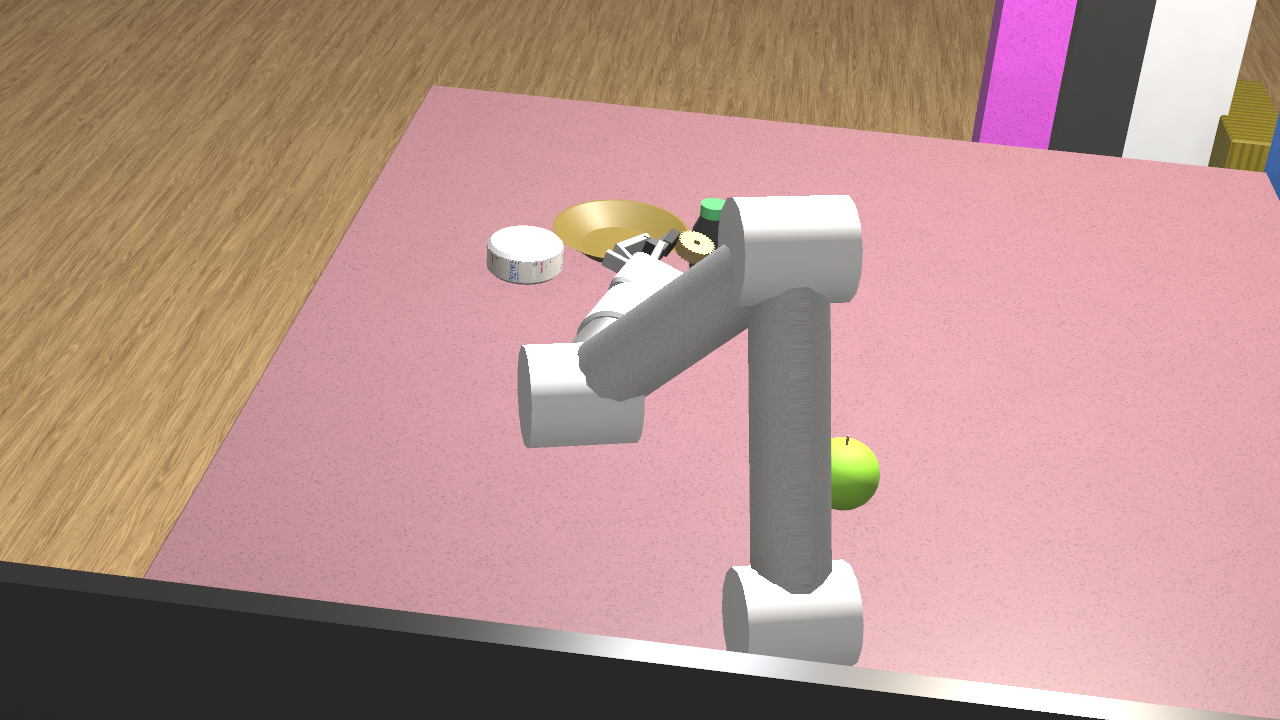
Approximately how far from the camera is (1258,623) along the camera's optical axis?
1523mm

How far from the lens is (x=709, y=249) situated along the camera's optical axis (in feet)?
5.169

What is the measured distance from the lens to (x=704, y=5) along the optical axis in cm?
529.0

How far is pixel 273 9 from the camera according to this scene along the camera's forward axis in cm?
501.5

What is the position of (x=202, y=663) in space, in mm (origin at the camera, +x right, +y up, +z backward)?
(-276, -192, -1122)

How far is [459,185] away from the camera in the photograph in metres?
2.176

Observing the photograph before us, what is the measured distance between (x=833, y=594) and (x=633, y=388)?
0.213m

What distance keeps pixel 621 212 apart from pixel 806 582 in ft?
2.932

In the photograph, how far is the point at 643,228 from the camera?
6.866 ft

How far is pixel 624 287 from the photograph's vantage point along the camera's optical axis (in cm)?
145.1

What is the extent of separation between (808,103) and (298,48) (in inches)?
54.06

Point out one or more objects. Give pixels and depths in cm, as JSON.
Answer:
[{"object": "plate", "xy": [612, 225], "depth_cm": 209.7}, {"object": "can", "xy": [525, 255], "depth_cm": 195.0}]

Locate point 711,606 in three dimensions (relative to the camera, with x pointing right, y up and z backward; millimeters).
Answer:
(60, -207, -1493)

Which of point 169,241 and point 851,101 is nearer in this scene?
point 169,241

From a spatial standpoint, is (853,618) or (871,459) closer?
(853,618)

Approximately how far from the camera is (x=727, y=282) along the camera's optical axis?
4.207ft

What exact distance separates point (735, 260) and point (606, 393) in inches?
5.85

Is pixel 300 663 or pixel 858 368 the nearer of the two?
pixel 300 663
